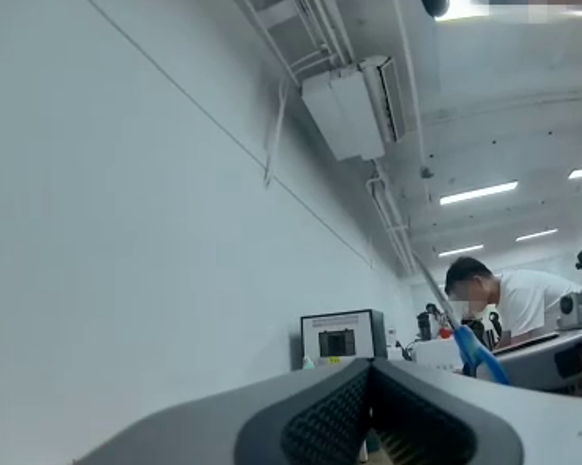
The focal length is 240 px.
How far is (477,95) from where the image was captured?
2107mm

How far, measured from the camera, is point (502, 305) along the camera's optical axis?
2.541 ft

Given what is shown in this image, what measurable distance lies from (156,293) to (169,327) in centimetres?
12.1

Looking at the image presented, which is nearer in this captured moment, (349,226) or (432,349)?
(432,349)

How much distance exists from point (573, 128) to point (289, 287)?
16.447ft

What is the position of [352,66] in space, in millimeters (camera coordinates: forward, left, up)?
(1712, -424, 1378)

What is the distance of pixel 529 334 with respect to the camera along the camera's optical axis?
1.904 ft

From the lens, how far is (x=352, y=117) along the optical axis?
197.2 centimetres

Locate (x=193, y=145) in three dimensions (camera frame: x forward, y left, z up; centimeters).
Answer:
(110.3, 46.2, 39.3)

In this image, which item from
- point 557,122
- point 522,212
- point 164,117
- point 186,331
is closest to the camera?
point 186,331

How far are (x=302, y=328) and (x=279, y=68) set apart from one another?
2018mm

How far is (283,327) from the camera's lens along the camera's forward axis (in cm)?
135.8

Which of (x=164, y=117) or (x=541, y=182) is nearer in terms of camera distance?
(x=164, y=117)

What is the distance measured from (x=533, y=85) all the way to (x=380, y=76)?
7.635 feet

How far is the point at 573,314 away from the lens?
0.103 m

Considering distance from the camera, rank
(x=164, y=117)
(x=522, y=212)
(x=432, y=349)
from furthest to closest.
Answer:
(x=522, y=212) → (x=432, y=349) → (x=164, y=117)

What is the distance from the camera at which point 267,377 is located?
44.23 inches

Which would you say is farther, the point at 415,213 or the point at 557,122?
the point at 415,213

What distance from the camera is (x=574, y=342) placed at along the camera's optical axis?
0.071 meters

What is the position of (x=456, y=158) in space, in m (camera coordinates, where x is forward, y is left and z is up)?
(3.195, -2.642, 1.294)

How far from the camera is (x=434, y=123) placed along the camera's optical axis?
8.669ft

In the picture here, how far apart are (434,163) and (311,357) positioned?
3631 mm

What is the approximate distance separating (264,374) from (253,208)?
88.3 cm
